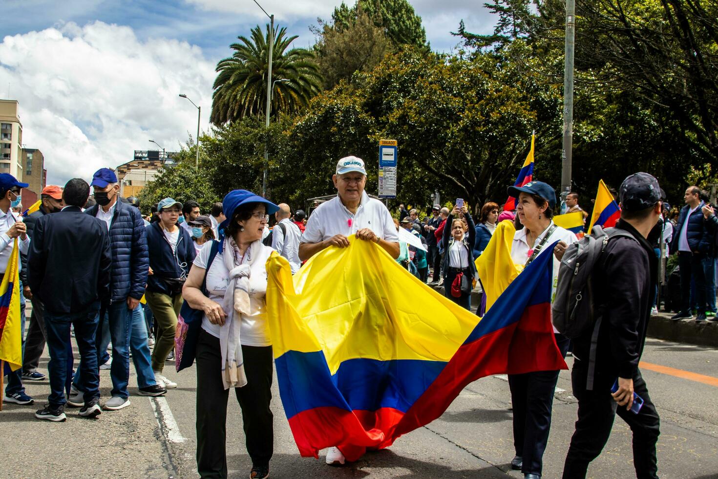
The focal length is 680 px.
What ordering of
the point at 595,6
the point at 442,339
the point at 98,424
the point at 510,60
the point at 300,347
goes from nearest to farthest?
the point at 300,347, the point at 442,339, the point at 98,424, the point at 595,6, the point at 510,60

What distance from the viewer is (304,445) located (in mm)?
4164

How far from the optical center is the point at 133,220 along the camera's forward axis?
20.5 ft

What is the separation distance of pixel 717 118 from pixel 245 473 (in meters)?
17.0

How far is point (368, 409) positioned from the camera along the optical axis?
4.75 metres

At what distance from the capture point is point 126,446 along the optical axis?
16.8 ft

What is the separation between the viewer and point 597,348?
338 cm

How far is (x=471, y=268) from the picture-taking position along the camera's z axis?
865 centimetres

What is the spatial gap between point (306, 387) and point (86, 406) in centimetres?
278

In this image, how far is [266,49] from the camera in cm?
3884

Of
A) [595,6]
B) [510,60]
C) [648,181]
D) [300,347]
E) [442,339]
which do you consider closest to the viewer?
[648,181]

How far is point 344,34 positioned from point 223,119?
9873 mm

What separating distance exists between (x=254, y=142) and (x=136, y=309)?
102 ft

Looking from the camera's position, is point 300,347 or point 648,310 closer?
point 648,310

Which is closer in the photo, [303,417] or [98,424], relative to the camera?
[303,417]

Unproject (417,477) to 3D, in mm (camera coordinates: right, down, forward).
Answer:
(383, 1561, 4445)

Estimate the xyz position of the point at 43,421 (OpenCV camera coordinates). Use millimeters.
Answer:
(-2704, 1558, 5797)

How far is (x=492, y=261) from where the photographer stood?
5.29m

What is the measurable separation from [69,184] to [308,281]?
2.50 m

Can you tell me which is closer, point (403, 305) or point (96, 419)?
point (403, 305)

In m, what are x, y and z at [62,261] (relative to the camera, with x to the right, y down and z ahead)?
(-2.48, 0.19, 5.66)

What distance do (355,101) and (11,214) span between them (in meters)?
19.1

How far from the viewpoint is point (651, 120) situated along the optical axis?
24438mm
